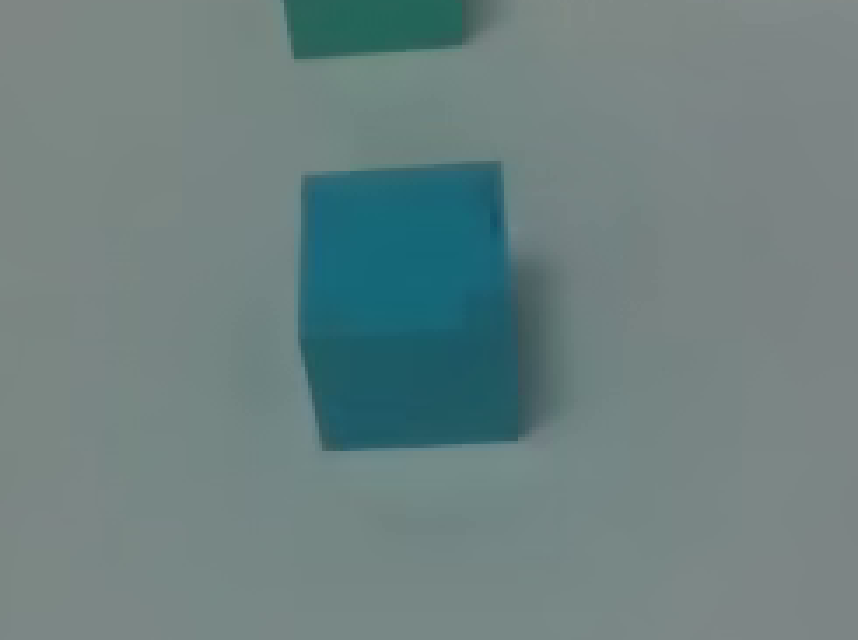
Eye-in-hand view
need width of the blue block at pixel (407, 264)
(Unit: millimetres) Roughly 38mm
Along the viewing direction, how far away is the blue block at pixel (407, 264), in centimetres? Roughly 38.2cm
